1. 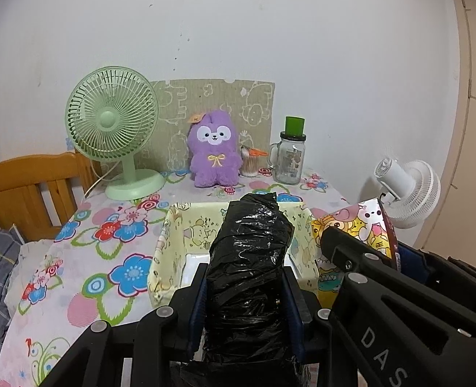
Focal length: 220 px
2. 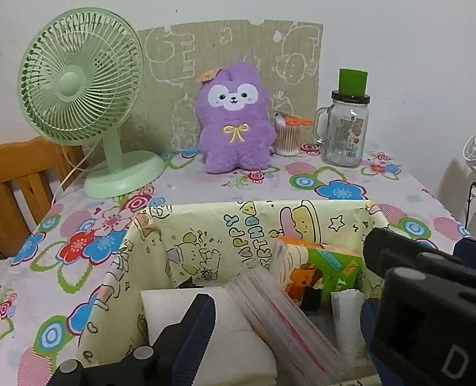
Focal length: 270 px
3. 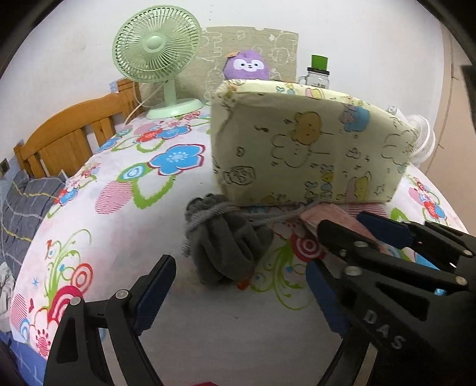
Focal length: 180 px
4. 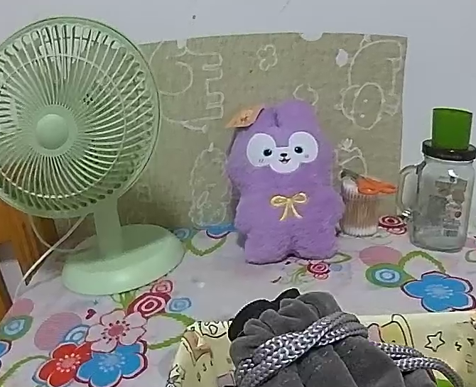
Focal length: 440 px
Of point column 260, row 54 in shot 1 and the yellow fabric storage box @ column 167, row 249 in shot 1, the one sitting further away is point column 260, row 54 in shot 1.
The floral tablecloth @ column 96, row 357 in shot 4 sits 41 cm from the camera.
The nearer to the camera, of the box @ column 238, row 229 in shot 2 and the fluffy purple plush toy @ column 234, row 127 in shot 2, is the box.
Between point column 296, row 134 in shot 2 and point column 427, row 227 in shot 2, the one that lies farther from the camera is point column 296, row 134 in shot 2.
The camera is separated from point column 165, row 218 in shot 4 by 70 cm.
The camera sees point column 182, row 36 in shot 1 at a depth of 53 cm.
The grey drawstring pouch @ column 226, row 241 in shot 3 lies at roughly 11 cm from the camera.
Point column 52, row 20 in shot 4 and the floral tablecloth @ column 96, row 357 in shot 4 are 34 cm apart.
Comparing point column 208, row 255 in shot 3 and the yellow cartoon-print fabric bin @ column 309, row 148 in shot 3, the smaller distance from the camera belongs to point column 208, row 255 in shot 3.
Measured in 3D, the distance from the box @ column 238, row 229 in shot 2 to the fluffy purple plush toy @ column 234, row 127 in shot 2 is 30 cm.
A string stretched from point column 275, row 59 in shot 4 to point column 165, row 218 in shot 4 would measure 30 cm.
